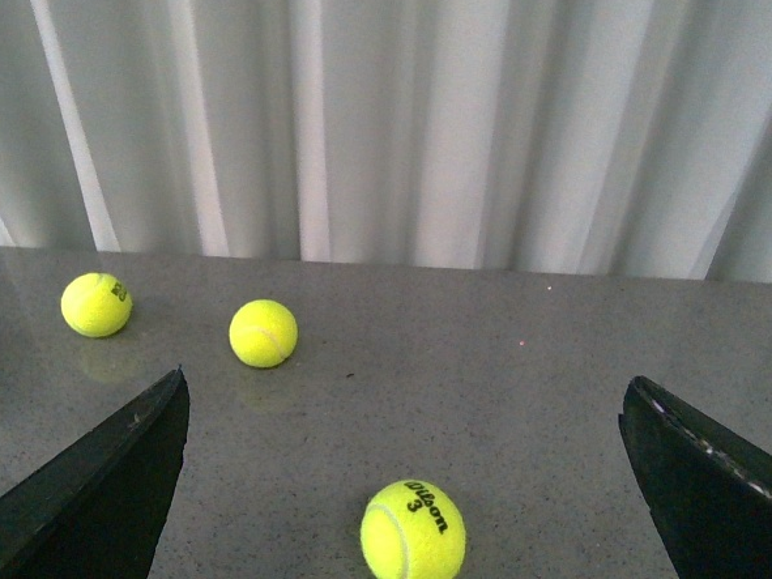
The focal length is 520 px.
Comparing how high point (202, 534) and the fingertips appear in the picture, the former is lower.
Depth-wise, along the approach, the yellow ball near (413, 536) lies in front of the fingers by 116 mm.
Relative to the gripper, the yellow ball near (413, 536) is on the right.
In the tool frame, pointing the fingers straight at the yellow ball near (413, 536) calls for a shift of 27 mm to the right and 227 mm down.
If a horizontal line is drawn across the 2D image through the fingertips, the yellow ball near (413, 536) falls below it.
